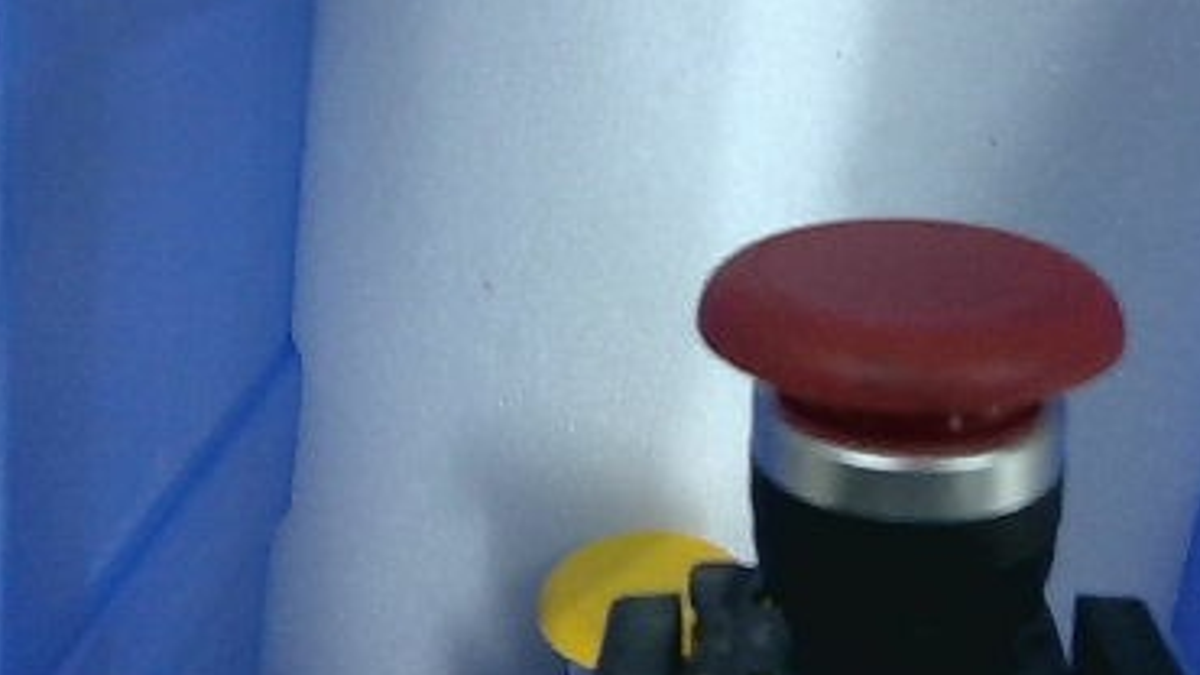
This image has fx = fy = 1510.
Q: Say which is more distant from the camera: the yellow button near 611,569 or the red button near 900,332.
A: the yellow button
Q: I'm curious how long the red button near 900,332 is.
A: 4.0 centimetres
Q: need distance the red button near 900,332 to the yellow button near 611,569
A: 15.2 centimetres
